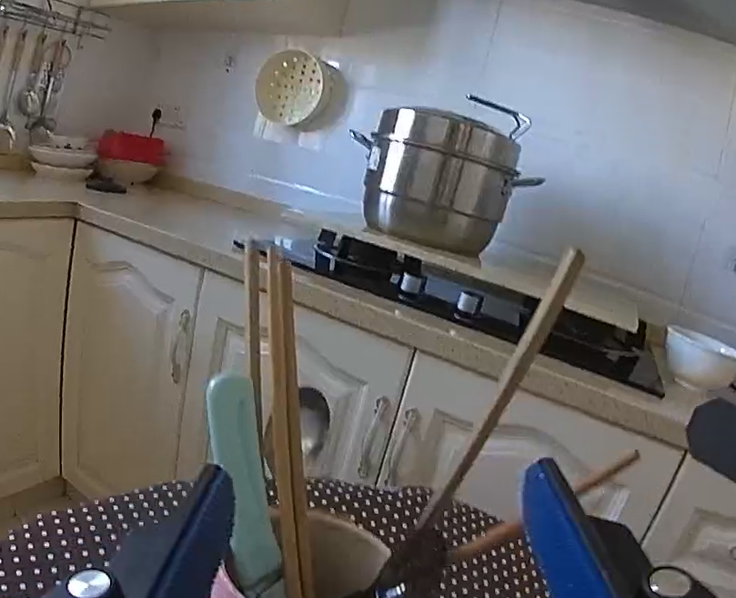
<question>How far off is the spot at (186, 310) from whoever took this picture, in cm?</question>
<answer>about 96.6 cm</answer>
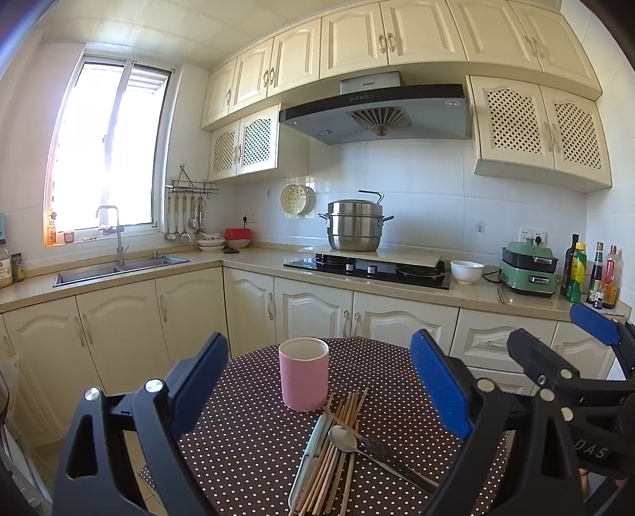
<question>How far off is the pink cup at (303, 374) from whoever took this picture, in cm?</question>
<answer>about 34.4 cm</answer>
